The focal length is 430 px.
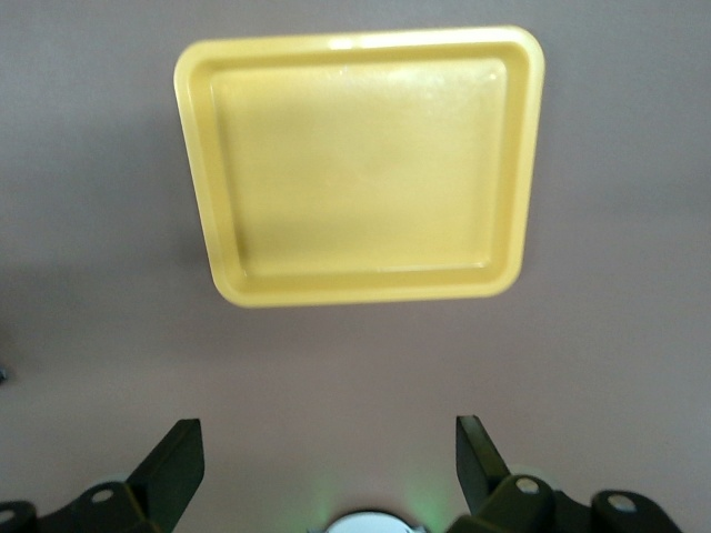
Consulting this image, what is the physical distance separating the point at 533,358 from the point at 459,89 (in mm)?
337

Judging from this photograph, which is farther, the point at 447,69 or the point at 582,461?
the point at 582,461

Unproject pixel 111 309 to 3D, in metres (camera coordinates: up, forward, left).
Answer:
(-0.049, 0.512, 0.295)

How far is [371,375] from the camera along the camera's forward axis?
552 mm

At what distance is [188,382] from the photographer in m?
0.557

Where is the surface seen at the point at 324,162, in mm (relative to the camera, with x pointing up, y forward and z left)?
(108, 439, 34)

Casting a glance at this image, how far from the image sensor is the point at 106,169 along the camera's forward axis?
0.441 metres

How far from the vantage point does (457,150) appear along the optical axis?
1.423 ft

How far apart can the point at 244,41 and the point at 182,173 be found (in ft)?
0.486

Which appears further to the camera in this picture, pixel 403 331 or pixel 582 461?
pixel 582 461

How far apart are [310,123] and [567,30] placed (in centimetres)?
25.1

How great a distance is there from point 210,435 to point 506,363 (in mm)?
412

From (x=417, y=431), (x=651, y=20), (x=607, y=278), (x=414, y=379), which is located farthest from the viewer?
(x=417, y=431)

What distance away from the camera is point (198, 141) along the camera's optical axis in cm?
40.7

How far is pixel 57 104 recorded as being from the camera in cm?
41.5

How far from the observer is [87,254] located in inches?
18.97

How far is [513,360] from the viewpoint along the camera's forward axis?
1.776ft

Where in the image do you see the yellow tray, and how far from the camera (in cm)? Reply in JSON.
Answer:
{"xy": [362, 166], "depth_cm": 44.0}
